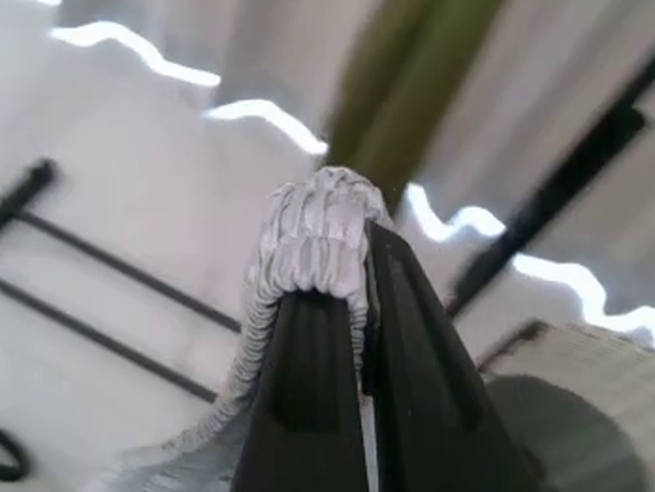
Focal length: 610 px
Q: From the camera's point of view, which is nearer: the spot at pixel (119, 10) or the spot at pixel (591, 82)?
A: The spot at pixel (591, 82).
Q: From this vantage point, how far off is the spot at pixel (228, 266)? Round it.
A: 119 cm.
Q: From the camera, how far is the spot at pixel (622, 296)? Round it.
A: 145 cm.
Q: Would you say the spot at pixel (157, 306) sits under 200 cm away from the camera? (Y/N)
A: Y.
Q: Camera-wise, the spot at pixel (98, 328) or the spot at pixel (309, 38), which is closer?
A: The spot at pixel (98, 328).
